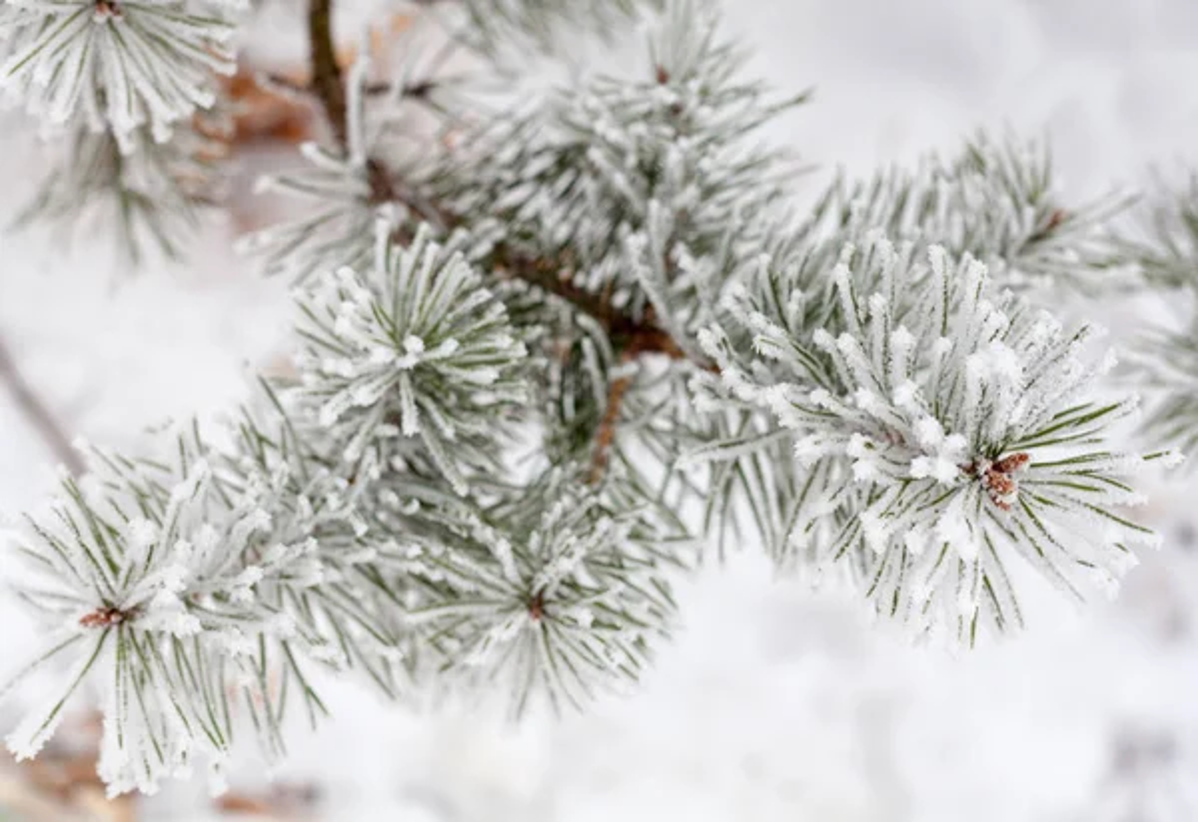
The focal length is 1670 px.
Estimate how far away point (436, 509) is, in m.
0.364
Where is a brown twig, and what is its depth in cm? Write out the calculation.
Location: (607, 427)
Endpoints: (592, 483), (623, 376)
Apparent span = sqrt((623 - 592)**2 + (483 - 376)**2) = 111 px
Real span ~ 2.6 cm
Depth = focal length * real span / apparent span = 1670 * 2.6 / 111 = 39.1 cm
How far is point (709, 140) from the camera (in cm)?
38.8
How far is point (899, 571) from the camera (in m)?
0.308
